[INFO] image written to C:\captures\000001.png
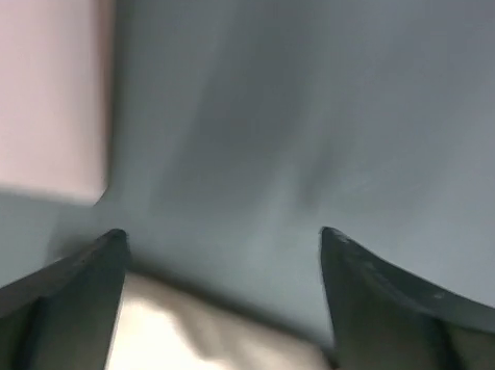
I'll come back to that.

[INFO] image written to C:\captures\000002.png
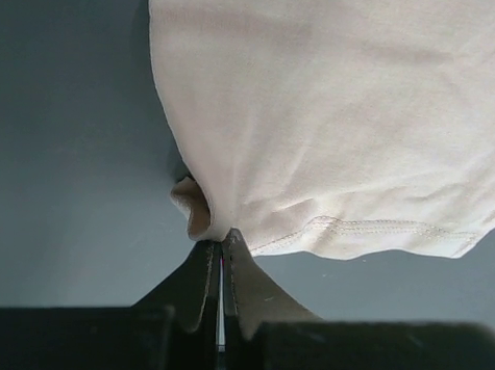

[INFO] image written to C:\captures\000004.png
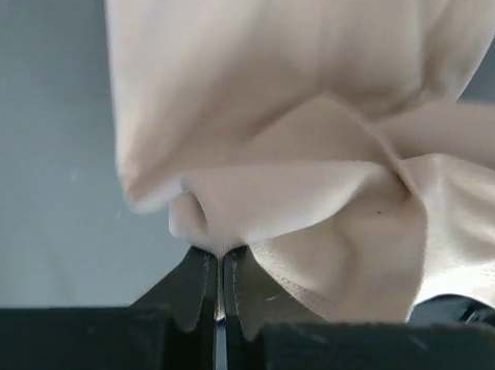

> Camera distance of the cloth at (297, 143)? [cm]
That's 19.9 cm.
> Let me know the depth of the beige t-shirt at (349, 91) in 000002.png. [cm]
Approximately 13.6 cm.
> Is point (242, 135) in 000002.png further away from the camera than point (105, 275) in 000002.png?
nope
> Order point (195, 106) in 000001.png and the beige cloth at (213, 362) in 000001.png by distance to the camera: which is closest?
Point (195, 106) in 000001.png is the nearer one.
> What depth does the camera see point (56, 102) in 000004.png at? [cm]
19.8 cm, roughly.
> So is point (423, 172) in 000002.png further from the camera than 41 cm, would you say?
nope
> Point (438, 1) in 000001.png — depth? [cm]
Estimated at 12.8 cm.
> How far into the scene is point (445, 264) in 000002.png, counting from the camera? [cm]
I'd estimate 25.1 cm.
